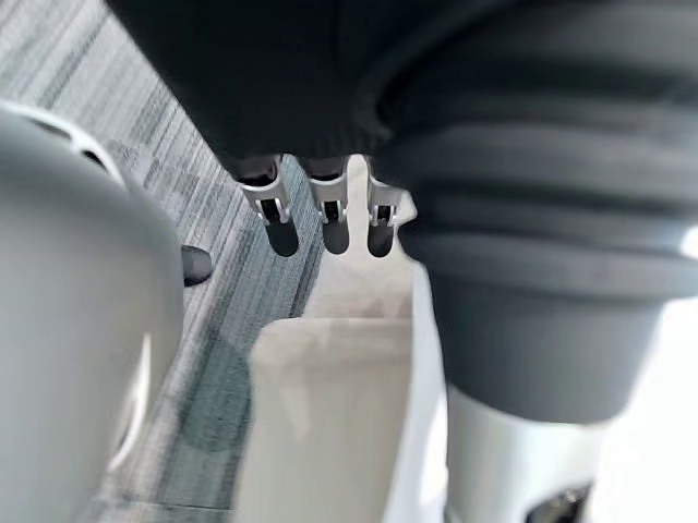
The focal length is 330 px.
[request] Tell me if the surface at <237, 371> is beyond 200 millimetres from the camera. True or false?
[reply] True.
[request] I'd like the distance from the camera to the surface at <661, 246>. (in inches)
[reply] About 2.0 inches.
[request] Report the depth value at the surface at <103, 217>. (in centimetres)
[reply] About 15.3 centimetres.
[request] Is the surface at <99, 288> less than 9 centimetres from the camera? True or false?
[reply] False.
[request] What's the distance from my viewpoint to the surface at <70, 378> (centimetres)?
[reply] About 11.3 centimetres.
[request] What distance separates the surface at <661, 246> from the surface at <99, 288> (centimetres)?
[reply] About 17.1 centimetres.
